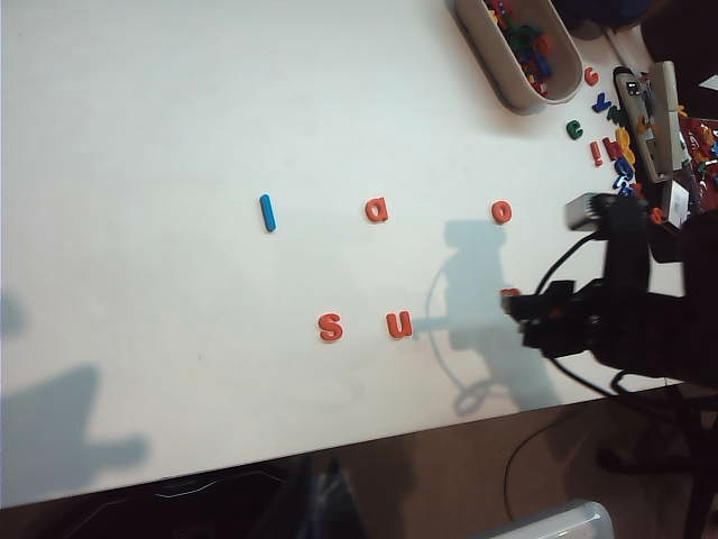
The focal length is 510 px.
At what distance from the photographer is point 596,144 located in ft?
2.201

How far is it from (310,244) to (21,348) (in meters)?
0.224

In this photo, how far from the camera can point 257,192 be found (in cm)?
43.9

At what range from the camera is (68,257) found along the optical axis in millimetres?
363

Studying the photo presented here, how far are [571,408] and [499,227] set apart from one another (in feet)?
3.745

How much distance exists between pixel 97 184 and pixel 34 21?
133mm

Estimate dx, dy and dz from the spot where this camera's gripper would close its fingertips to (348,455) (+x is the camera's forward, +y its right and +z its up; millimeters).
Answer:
(1065, -37, -381)

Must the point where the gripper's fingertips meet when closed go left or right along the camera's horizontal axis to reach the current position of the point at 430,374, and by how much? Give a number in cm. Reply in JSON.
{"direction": "right", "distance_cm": 6.8}

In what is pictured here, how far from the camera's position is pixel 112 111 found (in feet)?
1.300

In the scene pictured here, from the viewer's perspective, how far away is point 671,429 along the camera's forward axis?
66.97 inches

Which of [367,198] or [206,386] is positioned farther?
[367,198]

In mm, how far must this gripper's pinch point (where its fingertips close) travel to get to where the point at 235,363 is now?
325

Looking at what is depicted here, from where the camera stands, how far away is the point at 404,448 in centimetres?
122.8

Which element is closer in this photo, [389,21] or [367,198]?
[367,198]

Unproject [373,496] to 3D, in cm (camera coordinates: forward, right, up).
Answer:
(116.7, 1.0, -51.6)

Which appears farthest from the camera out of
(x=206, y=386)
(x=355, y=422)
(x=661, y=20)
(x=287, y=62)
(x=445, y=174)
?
(x=661, y=20)

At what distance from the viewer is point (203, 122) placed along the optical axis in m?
0.429

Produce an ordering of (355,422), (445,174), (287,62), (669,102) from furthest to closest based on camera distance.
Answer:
(669,102), (445,174), (287,62), (355,422)

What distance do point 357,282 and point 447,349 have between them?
115mm

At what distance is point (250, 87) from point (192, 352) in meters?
0.237

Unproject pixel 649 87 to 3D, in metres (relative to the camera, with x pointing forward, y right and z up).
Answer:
(0.700, 0.383, 0.251)

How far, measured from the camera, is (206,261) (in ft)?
1.338

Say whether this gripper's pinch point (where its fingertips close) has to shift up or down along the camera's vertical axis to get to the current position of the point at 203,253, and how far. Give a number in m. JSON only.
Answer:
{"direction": "up", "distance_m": 0.052}

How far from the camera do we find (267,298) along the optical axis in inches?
16.74

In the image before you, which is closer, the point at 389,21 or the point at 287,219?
the point at 287,219

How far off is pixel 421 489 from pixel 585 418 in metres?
0.607

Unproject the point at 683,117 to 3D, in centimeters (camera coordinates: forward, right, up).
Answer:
(77.5, 47.8, 23.3)
